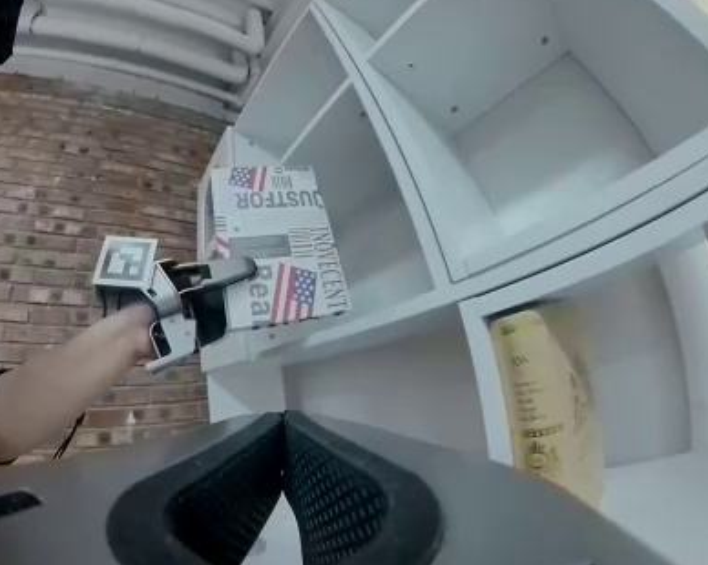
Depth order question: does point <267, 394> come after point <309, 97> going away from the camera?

Yes.

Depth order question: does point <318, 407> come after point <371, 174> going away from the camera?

Yes.

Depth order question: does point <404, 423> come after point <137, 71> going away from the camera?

No.

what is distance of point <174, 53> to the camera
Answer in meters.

Around 0.777 m.

